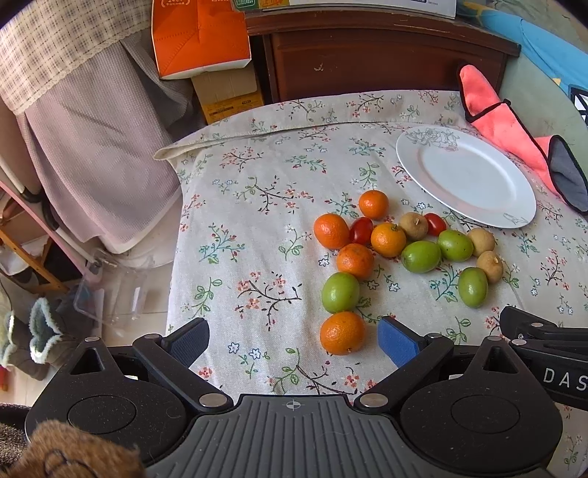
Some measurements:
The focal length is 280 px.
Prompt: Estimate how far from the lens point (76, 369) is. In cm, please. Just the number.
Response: 6.2

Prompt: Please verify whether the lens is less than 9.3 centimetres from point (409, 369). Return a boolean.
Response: true

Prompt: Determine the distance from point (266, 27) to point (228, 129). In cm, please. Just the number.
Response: 16.3

